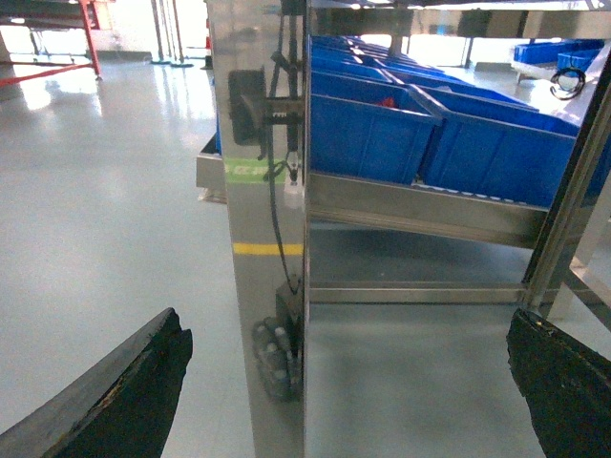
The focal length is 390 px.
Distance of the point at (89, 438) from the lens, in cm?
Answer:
6.3 centimeters.
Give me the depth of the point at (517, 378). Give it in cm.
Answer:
9.8 centimeters.
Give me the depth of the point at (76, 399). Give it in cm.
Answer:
6.8 centimeters.
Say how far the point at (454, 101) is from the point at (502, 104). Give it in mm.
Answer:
145 millimeters.
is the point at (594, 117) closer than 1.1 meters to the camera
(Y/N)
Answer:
Y.
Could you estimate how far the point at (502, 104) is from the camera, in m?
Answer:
1.123 meters.
